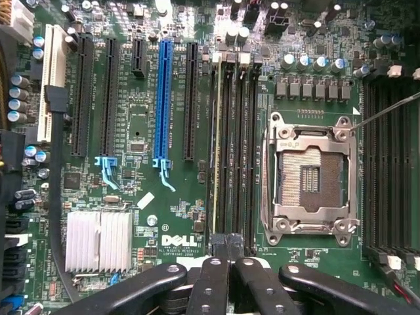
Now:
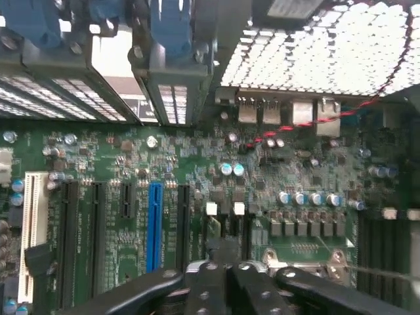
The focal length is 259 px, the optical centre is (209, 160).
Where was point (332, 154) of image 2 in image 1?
[336, 25]
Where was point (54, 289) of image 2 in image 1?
[69, 142]
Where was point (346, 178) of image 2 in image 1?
[351, 49]
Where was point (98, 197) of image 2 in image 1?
[112, 52]
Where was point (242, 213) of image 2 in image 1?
[248, 63]
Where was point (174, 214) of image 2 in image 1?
[183, 76]
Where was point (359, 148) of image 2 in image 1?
[363, 21]
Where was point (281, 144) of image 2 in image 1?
[286, 7]
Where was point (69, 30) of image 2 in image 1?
out of view
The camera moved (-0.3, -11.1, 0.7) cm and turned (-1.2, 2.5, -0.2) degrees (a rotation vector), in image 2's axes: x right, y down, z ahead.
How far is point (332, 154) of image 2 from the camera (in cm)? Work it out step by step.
Same point in image 1: (336, 25)
Lens distortion: small
Corrected for the turn = (336, 25) rotated by (1.2, -2.5, 0.2) degrees = (324, 21)
Parallax in y = 21 - 154 = -133 px
Pixels from centre = 21 - 160 = -139 px
Depth = (focal length · move down - pixels from centre · move ahead) / parallax = (259 · (-11.1) - (-139) · 0.7) / (-133) = (-2874.9 - (-97.3)) / (-133) = -2777.6 / (-133) = 20.9 cm
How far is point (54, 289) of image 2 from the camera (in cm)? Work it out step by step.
Same point in image 1: (69, 142)
Lens distortion: small
Corrected for the turn = (69, 142) rotated by (1.2, -2.5, 0.2) degrees = (54, 135)
Parallax in y = 135 - 289 = -154 px
Pixels from centre = 135 - 160 = -25 px
Depth = (focal length · move down - pixels from centre · move ahead) / parallax = (259 · (-11.1) - (-25) · 0.7) / (-154) = (-2874.9 - (-17.5)) / (-154) = -2857.4 / (-154) = 18.6 cm
